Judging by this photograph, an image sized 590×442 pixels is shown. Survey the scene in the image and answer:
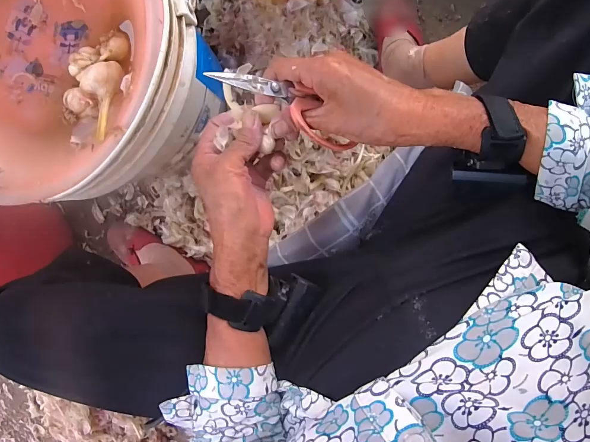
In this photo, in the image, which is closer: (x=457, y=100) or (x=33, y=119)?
(x=457, y=100)

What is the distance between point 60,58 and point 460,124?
0.42 metres

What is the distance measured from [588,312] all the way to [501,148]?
0.434 ft

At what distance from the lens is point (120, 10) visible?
328 millimetres

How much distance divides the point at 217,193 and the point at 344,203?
0.14m

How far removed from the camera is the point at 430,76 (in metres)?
0.45

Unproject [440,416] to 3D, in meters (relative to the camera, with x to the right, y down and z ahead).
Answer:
(0.085, 0.115, 0.179)

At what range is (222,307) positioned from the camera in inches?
11.06

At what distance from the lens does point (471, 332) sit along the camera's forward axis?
204mm

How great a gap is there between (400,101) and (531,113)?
0.10 meters

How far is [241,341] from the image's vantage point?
0.929 ft

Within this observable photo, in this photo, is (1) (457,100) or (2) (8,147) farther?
(2) (8,147)

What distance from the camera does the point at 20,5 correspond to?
0.28 metres

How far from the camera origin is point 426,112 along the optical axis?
24.1cm

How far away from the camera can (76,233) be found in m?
0.70

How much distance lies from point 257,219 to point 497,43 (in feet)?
1.03

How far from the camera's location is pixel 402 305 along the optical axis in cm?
25.2

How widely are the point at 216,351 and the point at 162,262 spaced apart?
333mm

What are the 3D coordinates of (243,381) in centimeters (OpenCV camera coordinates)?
(-4.2, 13.3, 27.9)

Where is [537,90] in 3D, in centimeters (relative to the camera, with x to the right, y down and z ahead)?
(21.7, -11.2, 25.7)
